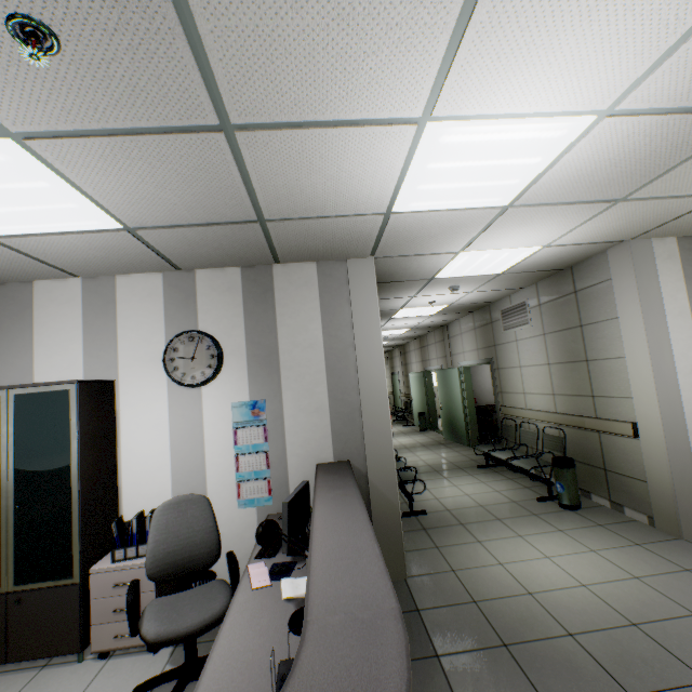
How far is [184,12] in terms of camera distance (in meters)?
1.19

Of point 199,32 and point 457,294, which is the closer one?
point 199,32

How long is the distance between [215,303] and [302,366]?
3.66ft

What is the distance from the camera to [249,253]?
331cm

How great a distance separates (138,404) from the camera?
11.3ft

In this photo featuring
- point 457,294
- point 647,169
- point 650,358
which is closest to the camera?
point 647,169

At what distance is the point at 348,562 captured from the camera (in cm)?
152

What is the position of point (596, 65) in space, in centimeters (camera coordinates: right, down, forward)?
(112, -126, 155)

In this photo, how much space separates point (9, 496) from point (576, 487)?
6.15 meters

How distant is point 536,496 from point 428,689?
379 cm

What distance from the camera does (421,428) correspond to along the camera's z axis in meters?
12.1

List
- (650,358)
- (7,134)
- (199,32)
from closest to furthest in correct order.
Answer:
(199,32)
(7,134)
(650,358)

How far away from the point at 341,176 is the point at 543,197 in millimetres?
1687

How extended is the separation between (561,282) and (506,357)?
2.06 m

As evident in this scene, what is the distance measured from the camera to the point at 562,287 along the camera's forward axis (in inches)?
201

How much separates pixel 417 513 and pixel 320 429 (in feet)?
7.95

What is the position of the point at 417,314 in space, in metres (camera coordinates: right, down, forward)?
(1.57, -0.70, 7.58)

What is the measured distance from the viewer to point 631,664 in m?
2.24

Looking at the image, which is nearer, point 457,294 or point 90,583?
point 90,583

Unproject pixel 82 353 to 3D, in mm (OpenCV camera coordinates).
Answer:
(-2641, 70, 3471)

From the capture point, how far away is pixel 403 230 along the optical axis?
3.13 metres

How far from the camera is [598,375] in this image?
4594 mm

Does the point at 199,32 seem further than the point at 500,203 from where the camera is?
No
